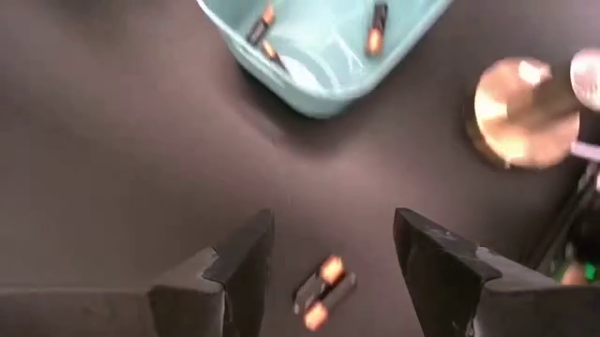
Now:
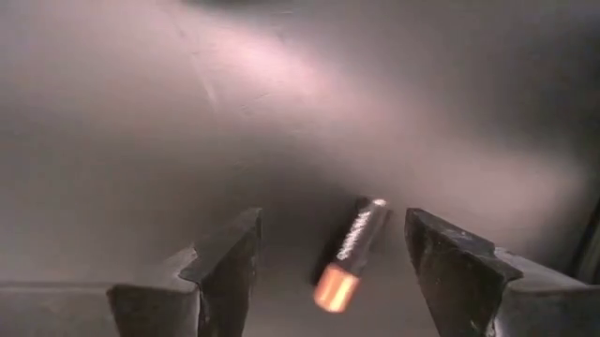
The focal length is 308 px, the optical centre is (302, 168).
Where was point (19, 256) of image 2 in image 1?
[146, 265]
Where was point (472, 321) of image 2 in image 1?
on the gripper
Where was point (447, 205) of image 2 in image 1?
[397, 299]
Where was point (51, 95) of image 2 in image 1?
[194, 182]
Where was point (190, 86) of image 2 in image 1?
[269, 195]
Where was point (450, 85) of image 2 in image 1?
hidden
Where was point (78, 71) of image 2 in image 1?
[213, 173]
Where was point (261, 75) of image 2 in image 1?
[308, 198]
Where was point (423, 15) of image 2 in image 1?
[403, 187]
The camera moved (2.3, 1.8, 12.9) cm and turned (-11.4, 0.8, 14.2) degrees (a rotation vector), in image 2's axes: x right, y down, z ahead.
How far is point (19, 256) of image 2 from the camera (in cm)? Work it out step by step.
Match in image 1: (146, 265)
Lens distortion: small
Corrected for the turn = (146, 265) rotated by (11.4, -0.8, -14.2) degrees = (169, 235)
Shift in x = 169 - 19 = 150 px
Pixels from centre = 169 - 302 = -133 px
Depth = (focal length * move right - pixels from centre * move ahead) / shift = (308 * 2.3 - (-133) * 12.9) / 150 = (708.4 - (-1715.7)) / 150 = 2424.1 / 150 = 16.2 cm
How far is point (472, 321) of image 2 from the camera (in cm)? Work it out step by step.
Match in image 1: it moves with the camera, so can't triangulate
Estimated depth ≈ 7.1 cm
